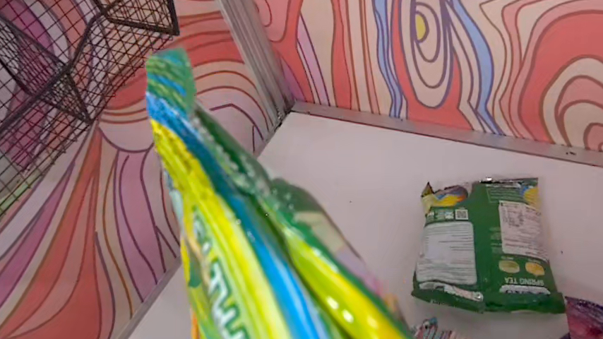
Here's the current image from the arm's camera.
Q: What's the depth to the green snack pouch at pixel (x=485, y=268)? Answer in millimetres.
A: The green snack pouch at pixel (x=485, y=268) sits about 464 millimetres away.
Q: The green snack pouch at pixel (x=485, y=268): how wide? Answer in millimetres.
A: Something like 121 millimetres.
